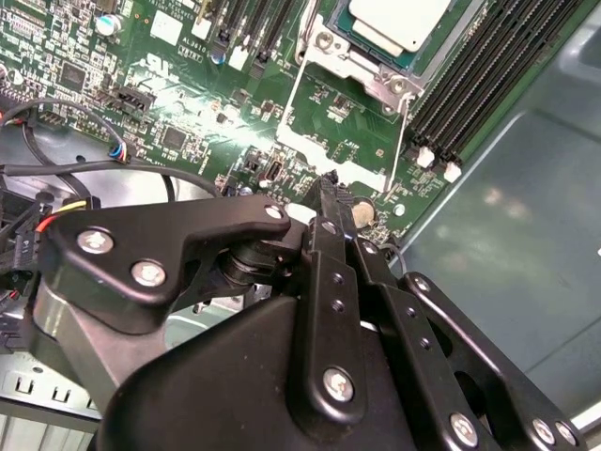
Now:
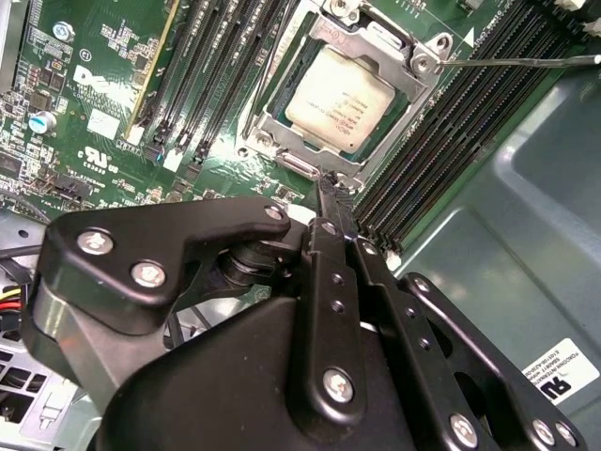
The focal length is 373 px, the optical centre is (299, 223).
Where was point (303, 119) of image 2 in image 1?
[367, 15]
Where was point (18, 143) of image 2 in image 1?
[83, 51]
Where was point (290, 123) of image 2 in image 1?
[354, 19]
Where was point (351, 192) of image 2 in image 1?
[411, 97]
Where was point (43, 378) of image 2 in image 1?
hidden
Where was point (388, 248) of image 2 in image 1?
[447, 157]
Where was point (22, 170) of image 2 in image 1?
[85, 82]
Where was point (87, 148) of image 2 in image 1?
[150, 56]
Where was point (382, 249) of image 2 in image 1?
[442, 158]
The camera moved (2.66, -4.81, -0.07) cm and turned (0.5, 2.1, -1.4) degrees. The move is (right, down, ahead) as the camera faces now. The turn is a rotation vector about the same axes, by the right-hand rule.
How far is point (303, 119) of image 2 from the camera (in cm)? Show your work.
In image 1: (367, 15)
Lens distortion: small
Corrected for the turn = (367, 15) rotated by (-0.5, -2.1, 1.4) degrees = (358, 22)
Parallax in y = 22 - 119 = -97 px
Pixels from centre = 22 - 223 = -201 px
Depth = (focal length · move down - pixels from centre · move ahead) / parallax = (373 · (-4.81) - (-201) · (-0.07)) / (-97) = (-1794.13 - 14.07) / (-97) = -1808.2 / (-97) = 18.6 cm
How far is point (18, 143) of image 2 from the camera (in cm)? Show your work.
In image 1: (83, 51)
Lens distortion: small
Corrected for the turn = (83, 51) rotated by (-0.5, -2.1, 1.4) degrees = (70, 46)
Parallax in y = 46 - 143 = -97 px
Pixels from centre = 46 - 223 = -177 px
Depth = (focal length · move down - pixels from centre · move ahead) / parallax = (373 · (-4.81) - (-177) · (-0.07)) / (-97) = (-1794.13 - 12.39) / (-97) = -1806.52 / (-97) = 18.6 cm
